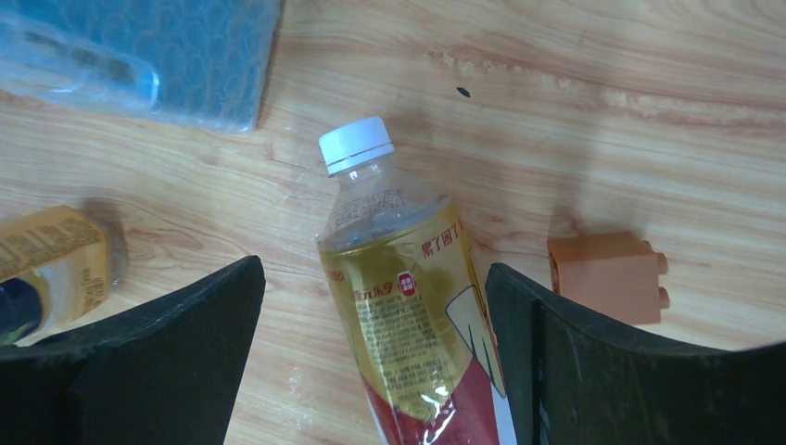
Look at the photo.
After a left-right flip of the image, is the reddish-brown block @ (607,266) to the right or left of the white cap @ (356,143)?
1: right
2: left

2

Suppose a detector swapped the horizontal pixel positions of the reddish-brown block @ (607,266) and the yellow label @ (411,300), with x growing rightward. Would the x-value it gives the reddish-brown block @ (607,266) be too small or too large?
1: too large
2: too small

2

